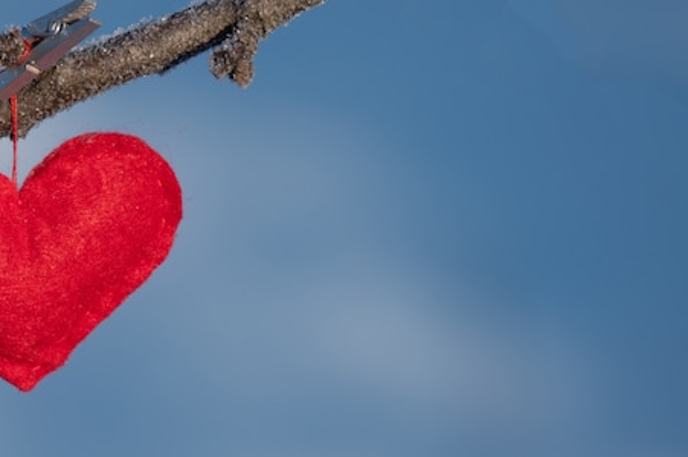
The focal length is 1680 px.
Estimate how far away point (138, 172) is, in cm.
42.1
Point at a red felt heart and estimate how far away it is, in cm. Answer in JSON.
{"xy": [20, 246], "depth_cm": 41.7}
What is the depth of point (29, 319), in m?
0.42
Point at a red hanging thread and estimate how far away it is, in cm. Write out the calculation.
Position in the image: (16, 116)
Edge pixels: (16, 186), (23, 40)
Size in pixels = √((23 − 16)² + (186 − 40)²) = 146 px
Physical size ≈ 3.5 cm
Distance from the camera = focal length × physical size / size in pixels = 1680 × 3.5 / 146 = 40.3 cm
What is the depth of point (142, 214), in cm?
42.4
